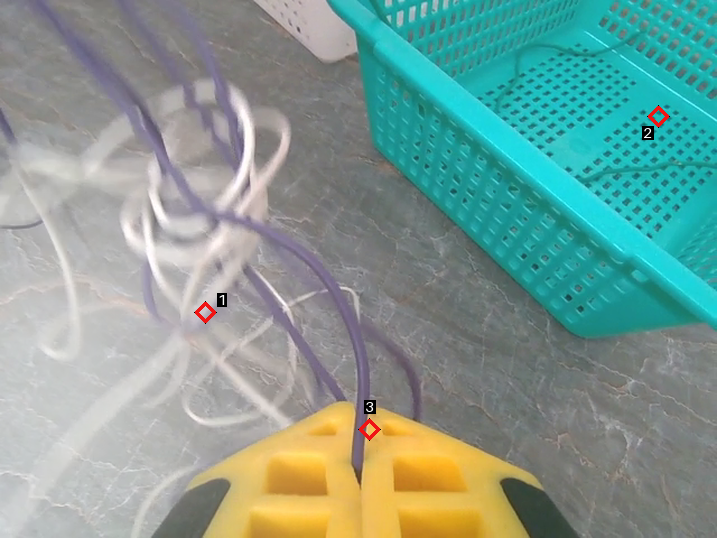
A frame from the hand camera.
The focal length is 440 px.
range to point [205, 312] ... 22.6 cm
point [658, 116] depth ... 37.3 cm
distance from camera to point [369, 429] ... 7.9 cm
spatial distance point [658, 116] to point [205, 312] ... 39.7 cm
